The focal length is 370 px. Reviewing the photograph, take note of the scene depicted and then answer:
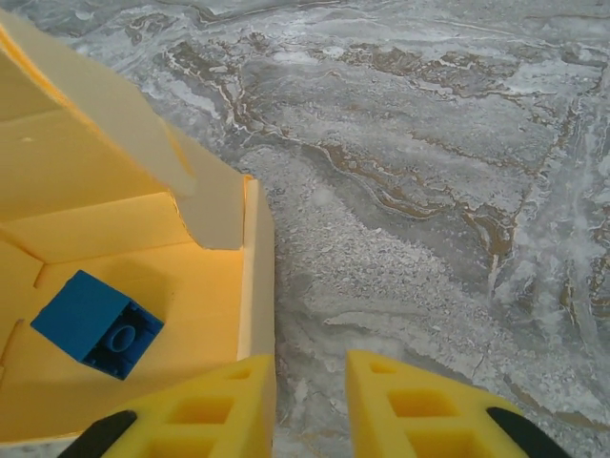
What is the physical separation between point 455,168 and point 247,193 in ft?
0.400

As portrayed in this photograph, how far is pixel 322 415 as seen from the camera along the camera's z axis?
16.1 cm

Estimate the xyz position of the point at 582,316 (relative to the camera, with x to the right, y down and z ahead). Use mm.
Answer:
(122, 38, 163)

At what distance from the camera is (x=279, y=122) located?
0.257 m

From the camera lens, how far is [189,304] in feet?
0.605

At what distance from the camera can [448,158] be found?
0.217 metres

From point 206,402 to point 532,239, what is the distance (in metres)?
0.176

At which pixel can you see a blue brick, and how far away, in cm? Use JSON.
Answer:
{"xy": [96, 325], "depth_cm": 15.4}

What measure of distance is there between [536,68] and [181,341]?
270 mm

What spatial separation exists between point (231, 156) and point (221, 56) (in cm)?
11.5

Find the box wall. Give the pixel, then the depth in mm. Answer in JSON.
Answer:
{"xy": [258, 277], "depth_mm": 157}

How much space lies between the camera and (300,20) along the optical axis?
316 mm

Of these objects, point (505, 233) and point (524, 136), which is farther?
point (524, 136)

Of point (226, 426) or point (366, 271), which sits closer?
point (226, 426)

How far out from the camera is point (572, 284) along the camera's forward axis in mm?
170

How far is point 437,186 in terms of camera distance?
209 millimetres

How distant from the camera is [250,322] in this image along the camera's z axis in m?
0.138

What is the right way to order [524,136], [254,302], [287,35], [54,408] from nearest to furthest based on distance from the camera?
[254,302] → [54,408] → [524,136] → [287,35]

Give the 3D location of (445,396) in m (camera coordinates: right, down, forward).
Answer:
(0.026, 0.031, 0.069)
